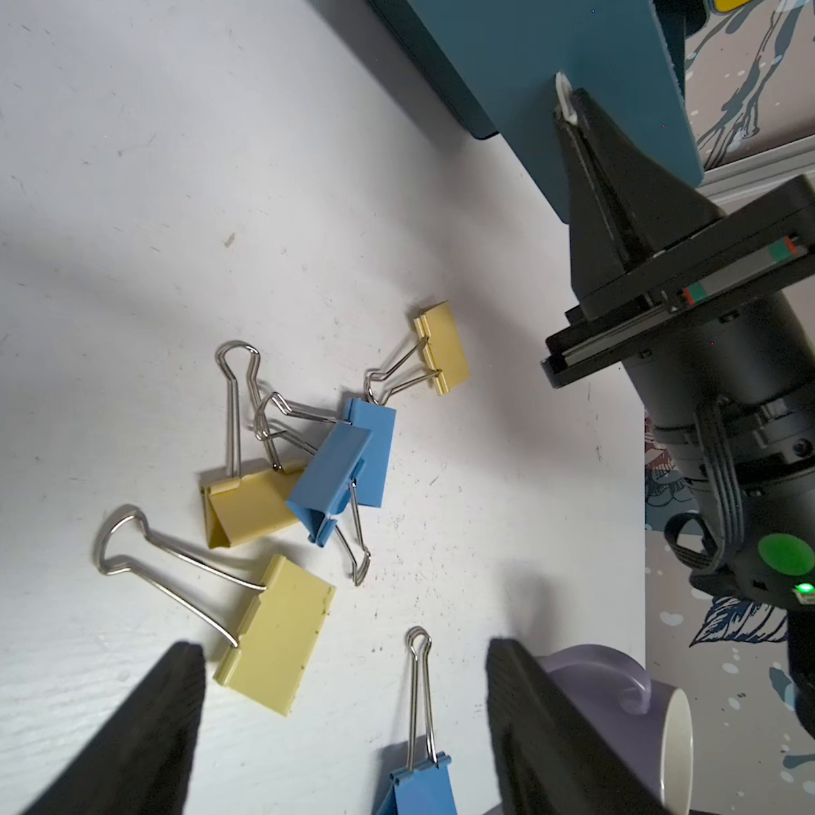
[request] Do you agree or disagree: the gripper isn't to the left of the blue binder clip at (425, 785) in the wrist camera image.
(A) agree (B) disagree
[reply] B
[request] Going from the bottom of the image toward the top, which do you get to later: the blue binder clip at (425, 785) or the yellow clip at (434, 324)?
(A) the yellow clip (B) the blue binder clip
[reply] A
